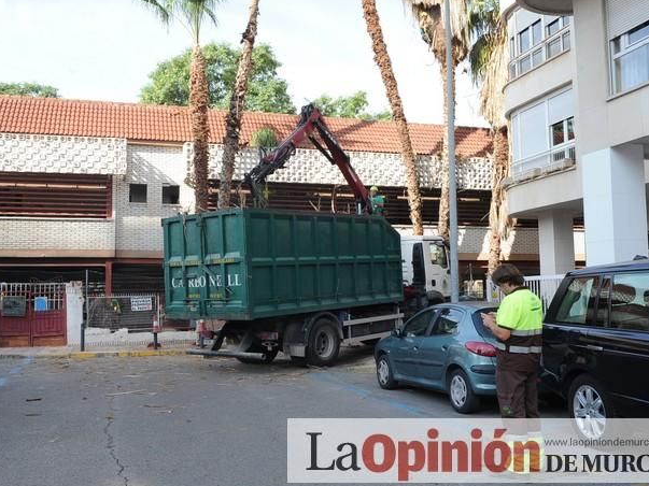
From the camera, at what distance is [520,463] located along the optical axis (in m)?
5.77

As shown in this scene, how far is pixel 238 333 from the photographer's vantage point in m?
13.3

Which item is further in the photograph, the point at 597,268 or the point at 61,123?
the point at 61,123

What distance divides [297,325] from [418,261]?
4729mm

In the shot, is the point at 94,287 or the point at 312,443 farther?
the point at 94,287

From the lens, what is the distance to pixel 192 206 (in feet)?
73.2

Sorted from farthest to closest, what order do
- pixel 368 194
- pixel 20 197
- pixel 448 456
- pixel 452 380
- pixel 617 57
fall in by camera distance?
pixel 20 197, pixel 368 194, pixel 617 57, pixel 452 380, pixel 448 456

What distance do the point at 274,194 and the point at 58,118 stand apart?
7973 mm

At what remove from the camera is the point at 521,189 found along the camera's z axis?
57.1 feet

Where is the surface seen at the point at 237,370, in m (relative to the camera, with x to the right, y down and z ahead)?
(-1.74, 2.54, 13.36)

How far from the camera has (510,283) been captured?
6.05 meters

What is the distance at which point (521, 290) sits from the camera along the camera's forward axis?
6004mm

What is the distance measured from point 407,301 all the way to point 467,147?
12.1m

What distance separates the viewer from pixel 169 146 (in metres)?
22.7

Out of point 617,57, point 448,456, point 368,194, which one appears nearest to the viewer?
point 448,456

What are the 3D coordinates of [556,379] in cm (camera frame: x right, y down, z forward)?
(236, 138, 688)

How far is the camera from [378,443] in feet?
22.2

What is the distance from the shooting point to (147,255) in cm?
2168

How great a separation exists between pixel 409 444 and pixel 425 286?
10239mm

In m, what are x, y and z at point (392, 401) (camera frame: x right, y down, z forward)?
(0.92, 2.15, 9.13)

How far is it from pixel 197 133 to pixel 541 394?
12934 mm

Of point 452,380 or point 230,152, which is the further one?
point 230,152

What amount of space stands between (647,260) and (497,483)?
2448 mm
